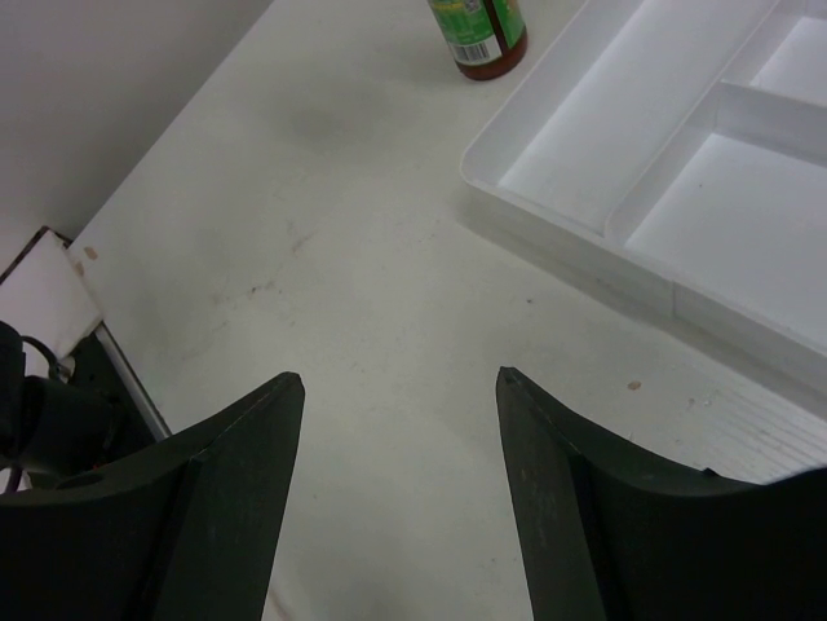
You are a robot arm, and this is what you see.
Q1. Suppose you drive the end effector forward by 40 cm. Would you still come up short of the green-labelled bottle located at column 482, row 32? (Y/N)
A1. N

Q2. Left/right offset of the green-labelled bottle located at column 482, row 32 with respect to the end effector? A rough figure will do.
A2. Right: 5 cm

